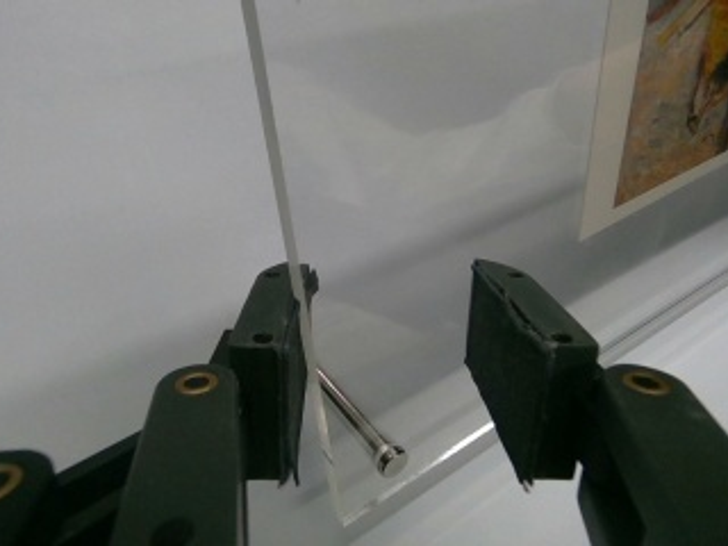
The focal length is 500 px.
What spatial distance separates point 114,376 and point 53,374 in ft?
0.057

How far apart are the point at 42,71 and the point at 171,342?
15.6cm

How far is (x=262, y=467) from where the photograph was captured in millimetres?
80

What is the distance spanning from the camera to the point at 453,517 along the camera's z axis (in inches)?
5.47

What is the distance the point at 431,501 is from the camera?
0.445ft

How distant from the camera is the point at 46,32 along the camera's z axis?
0.764 ft

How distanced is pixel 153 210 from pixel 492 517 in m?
0.153

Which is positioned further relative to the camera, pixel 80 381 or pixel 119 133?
pixel 119 133

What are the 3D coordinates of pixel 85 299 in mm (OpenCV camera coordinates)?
(-90, 9, 155)

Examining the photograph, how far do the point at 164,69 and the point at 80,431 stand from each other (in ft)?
0.576

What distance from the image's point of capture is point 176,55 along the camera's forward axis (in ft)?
0.791

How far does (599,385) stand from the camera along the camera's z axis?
2.88 inches

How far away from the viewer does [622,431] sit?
64mm

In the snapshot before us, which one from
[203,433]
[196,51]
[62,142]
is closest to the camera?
[203,433]

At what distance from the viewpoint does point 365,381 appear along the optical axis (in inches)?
6.50

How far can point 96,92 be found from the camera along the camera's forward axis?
0.704 ft

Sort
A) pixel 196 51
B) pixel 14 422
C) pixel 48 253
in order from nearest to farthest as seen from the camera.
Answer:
pixel 14 422, pixel 48 253, pixel 196 51

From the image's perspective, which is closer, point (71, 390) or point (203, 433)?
point (203, 433)

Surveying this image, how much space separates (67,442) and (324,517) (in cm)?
7.3

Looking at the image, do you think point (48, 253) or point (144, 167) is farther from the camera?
point (144, 167)

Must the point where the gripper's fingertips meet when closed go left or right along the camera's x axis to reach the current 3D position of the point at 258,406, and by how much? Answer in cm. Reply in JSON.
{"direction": "left", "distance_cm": 2.0}

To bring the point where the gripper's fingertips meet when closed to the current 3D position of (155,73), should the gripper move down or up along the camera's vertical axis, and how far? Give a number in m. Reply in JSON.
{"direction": "up", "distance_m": 0.102}

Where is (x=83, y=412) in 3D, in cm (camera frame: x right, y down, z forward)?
(-7.9, 3.9, 13.4)

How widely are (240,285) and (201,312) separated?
17 mm

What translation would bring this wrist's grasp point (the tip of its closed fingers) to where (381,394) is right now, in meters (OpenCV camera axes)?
(0.002, 0.033, 0.050)

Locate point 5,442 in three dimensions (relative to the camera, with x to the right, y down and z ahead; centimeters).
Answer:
(-9.6, 4.5, 12.6)

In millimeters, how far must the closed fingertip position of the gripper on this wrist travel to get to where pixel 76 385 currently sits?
94
